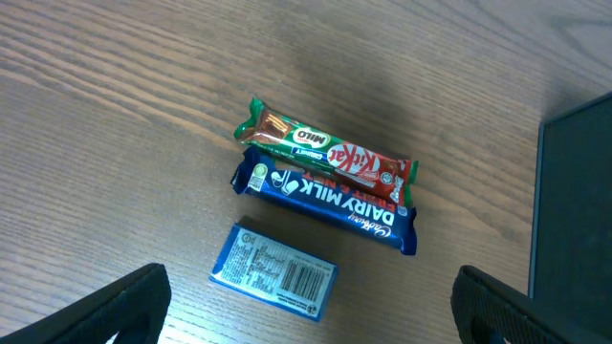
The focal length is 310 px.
Measured in 3D, the distance from the surface at column 34, row 67 to the surface at column 319, row 250 is 25.2 centimeters.
The estimated depth of the surface at column 34, row 67 from the camera is 22.9 centimeters.
Of the surface at column 114, row 276 and the surface at column 231, row 104, the one with the larger depth is the surface at column 231, row 104.
From the lens, the surface at column 319, row 250 is about 23.0 centimeters away.
